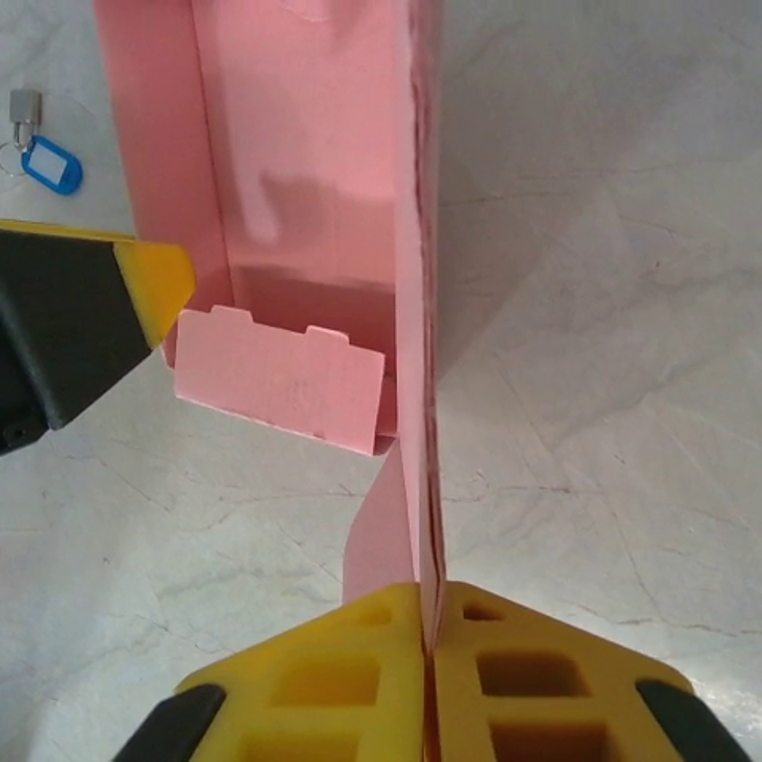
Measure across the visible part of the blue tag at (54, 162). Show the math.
Physical span: about 2.3 cm
Endpoints: (42, 182), (64, 149)
Span in pixels = sqrt((64 - 42)^2 + (182 - 149)^2) = 40 px
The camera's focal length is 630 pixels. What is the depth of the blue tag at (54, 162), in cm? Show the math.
Depth = focal length * physical span / span in pixels = 630 * 2.3 / 40 = 36.2 cm
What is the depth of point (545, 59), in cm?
22.6
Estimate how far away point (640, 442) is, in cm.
22.4
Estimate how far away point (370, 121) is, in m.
0.23
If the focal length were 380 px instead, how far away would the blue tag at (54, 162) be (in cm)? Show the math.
Depth = focal length * physical span / span in pixels = 380 * 2.3 / 40 = 21.8 cm
